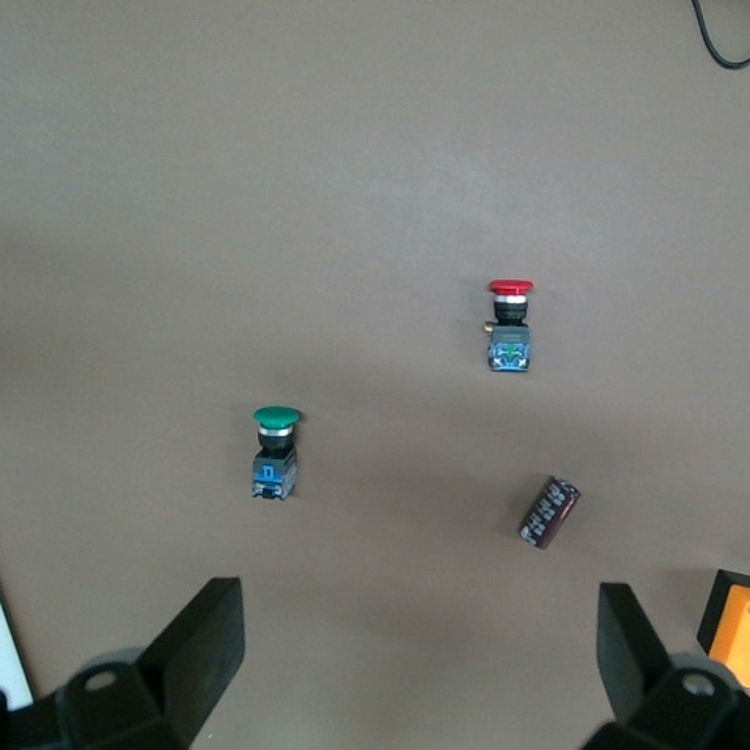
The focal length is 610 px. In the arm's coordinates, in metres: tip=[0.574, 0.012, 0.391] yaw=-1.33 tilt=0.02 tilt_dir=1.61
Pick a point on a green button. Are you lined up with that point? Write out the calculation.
Green button: pixel (275, 452)
Where the gripper would land: (458, 394)
Error right in the image ~ -0.162 m
Error up in the image ~ -0.046 m
Image right, in the arm's axes = (cos(yaw), sin(yaw)) = (cos(-1.33), sin(-1.33)) = (0.238, -0.971)
Image up, in the arm's axes = (-sin(yaw), cos(yaw)) = (0.971, 0.238)
Move = error right * image right + error up * image up = -0.162 * (0.238, -0.971) + (-0.046) * (0.971, 0.238) = (-0.083, 0.146) m
New position = tip + move = (0.574, 0.012) + (-0.083, 0.146) = (0.491, 0.158) m
Length of the move = sqrt((-0.083)**2 + 0.146**2) = 0.168 m
Lined up (within 0.02 m)? 0.168 >= 0.02, so no
